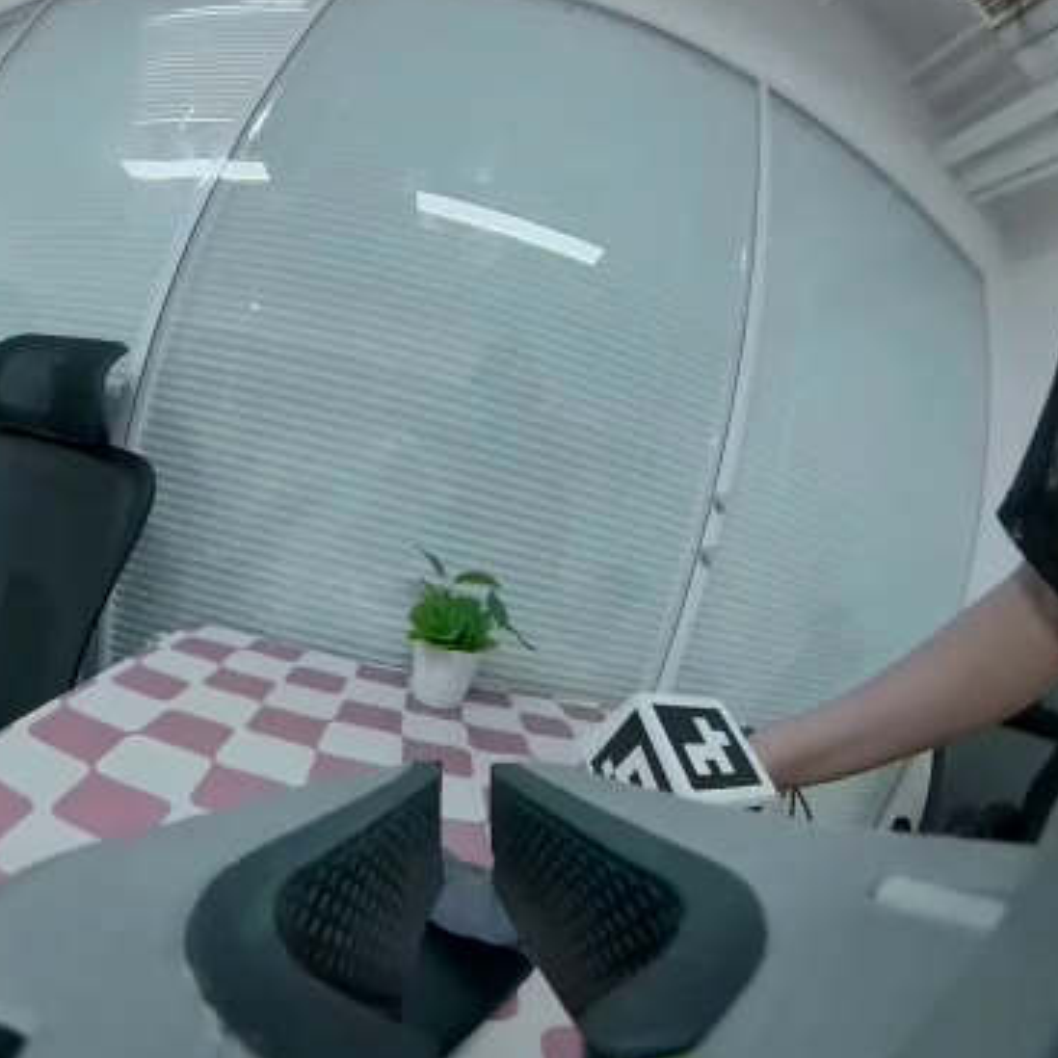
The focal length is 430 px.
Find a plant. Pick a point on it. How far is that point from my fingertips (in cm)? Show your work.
Where the fingertips would meet: at (503, 755), depth ~ 11.0 cm
Plant: at (455, 620), depth ~ 63.6 cm
Ahead = object depth - fingertip depth = 63.6 - 11.0 = 52.6 cm
Right of the fingertips ~ -3.4 cm
Down from the fingertips ~ 4.2 cm
Distance = sqrt(ahead**2 + right**2 + down**2) = sqrt(52.6**2 + (-3.4)**2 + 4.2**2) = 52.9 cm
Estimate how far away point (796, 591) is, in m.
0.836
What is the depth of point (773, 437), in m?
0.792
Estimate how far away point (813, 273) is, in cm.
76.7
